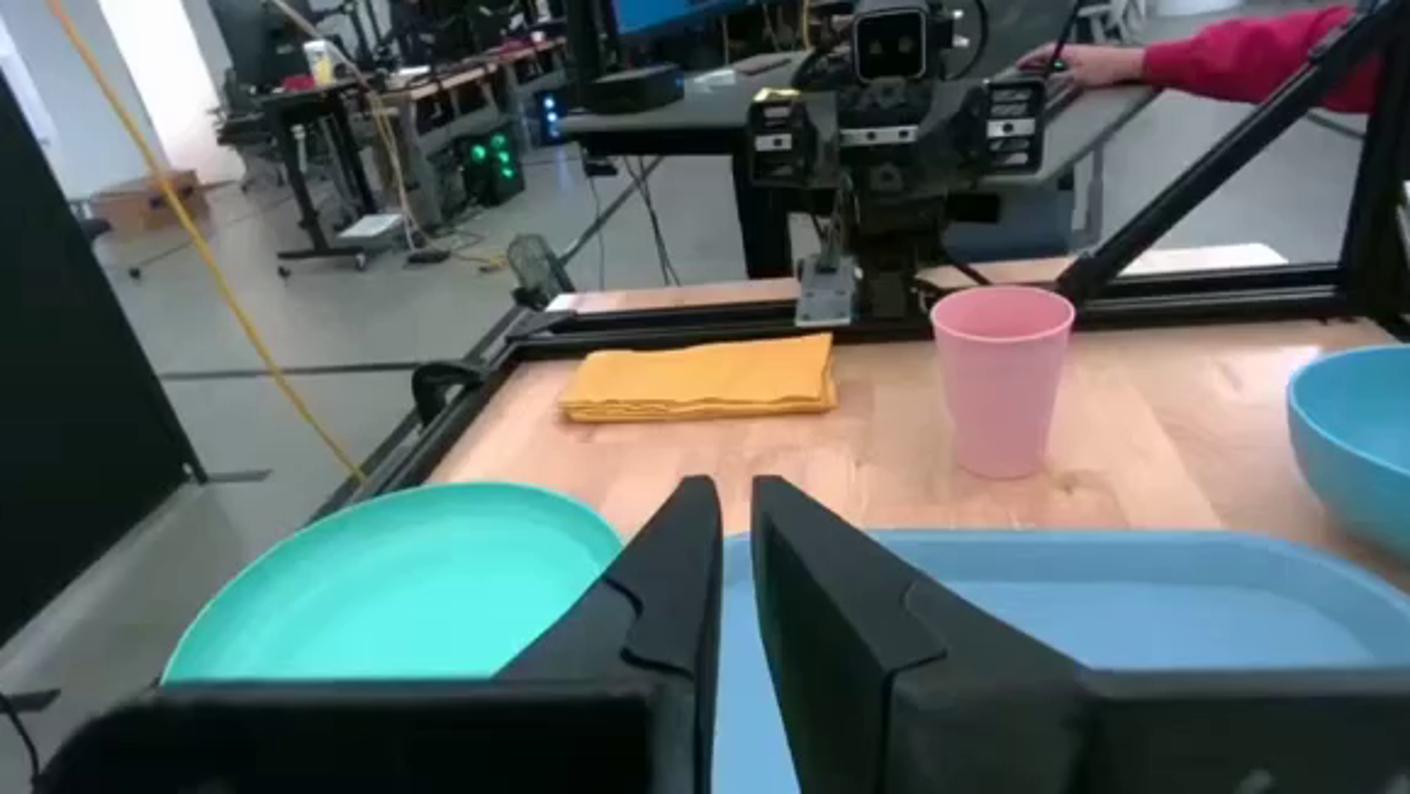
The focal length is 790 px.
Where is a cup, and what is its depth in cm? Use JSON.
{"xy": [999, 359], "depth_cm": 46.1}
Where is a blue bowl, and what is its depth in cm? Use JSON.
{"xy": [1357, 393], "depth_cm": 43.7}
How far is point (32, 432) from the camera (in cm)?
204.6
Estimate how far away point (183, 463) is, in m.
2.541
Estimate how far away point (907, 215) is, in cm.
66.4
